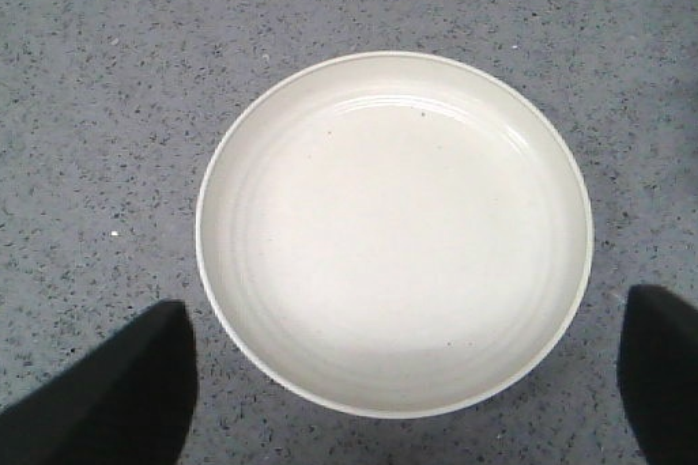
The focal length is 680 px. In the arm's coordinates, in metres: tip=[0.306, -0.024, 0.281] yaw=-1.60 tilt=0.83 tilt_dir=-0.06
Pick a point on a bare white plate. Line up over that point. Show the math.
Bare white plate: at (396, 230)
Where the gripper would land: (381, 435)
Error right in the image ≈ 0.006 m
Error up in the image ≈ 0.096 m
Image right, in the arm's axes = (cos(yaw), sin(yaw)) = (cos(-1.60), sin(-1.60)) = (-0.029, -1.000)
Image up, in the arm's axes = (-sin(yaw), cos(yaw)) = (1.000, -0.029)
Move = error right × image right + error up × image up = 0.006 × (-0.029, -1.000) + 0.096 × (1.000, -0.029) = (0.096, -0.009) m
Goal = tip + move = (0.306, -0.024) + (0.096, -0.009) = (0.402, -0.033) m
Distance to move = √(0.096² + (-0.009)²) = 0.096 m
Lined up already (within 0.02 m)? 0.096 ≥ 0.02, so no
